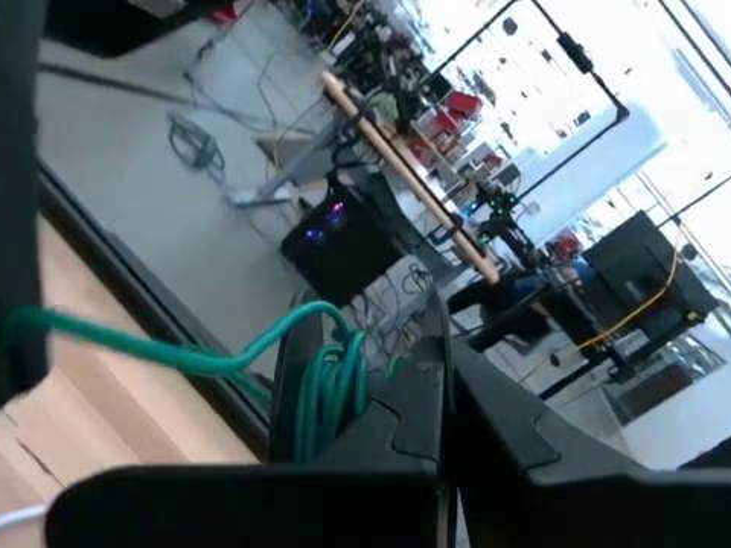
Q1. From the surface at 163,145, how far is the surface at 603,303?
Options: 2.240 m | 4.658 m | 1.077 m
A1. 2.240 m

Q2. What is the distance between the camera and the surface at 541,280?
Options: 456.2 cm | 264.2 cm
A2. 264.2 cm

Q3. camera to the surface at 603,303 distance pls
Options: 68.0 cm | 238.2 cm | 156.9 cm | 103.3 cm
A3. 238.2 cm

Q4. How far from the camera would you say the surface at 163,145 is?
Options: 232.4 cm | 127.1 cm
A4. 232.4 cm

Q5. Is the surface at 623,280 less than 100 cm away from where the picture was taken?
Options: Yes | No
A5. No

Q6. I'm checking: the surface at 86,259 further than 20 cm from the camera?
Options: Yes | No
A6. Yes

